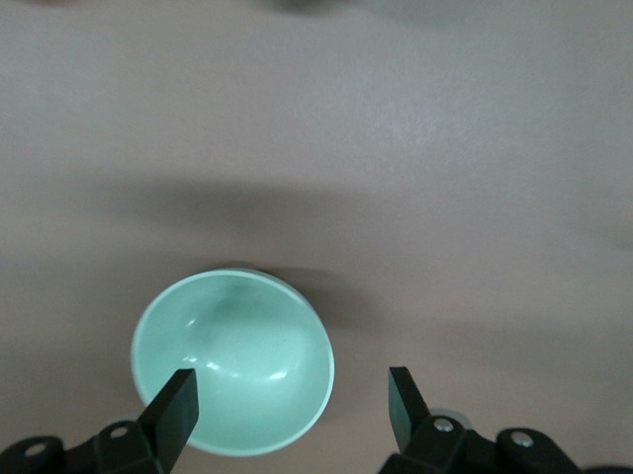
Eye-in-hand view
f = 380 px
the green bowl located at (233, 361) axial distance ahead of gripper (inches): 5.2
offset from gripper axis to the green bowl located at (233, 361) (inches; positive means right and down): (-2.2, 2.1)
